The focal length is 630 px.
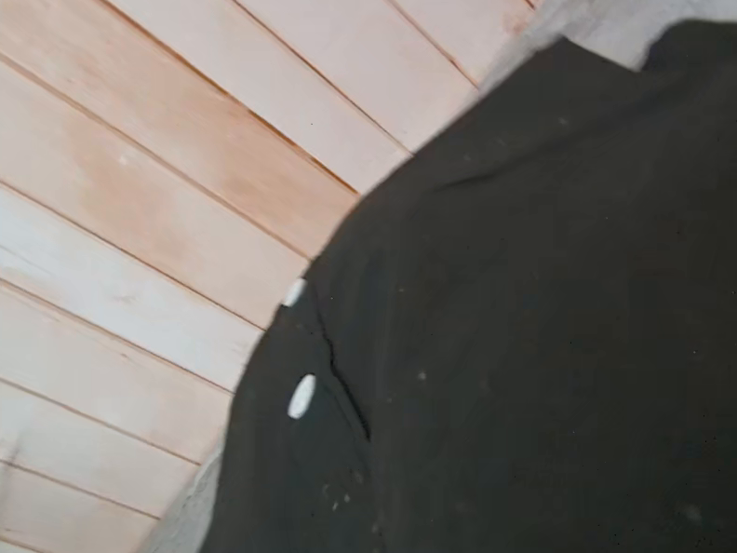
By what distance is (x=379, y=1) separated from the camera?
1.407ft

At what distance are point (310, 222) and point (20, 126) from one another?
195 mm

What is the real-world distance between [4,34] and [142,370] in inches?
9.56

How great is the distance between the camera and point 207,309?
51.7 cm

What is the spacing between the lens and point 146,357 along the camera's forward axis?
20.82 inches

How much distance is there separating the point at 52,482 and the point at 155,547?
0.101 metres

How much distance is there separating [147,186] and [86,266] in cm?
7.7

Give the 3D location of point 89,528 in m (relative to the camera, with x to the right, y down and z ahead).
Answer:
(-0.247, 0.214, 0.596)

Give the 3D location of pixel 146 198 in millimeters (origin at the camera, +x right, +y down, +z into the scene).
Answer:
(-155, -51, 473)

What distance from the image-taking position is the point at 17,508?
57.7 centimetres

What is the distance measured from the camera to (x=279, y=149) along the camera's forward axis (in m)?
0.465

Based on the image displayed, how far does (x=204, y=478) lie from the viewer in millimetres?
549

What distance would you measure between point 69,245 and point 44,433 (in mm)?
165

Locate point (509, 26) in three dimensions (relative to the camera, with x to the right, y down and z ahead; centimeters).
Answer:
(10.3, -16.7, 44.3)

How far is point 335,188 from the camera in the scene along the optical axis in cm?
48.2

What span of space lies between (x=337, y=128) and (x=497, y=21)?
13.5cm

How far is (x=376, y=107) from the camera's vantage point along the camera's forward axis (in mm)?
459

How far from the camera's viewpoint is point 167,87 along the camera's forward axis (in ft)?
1.449
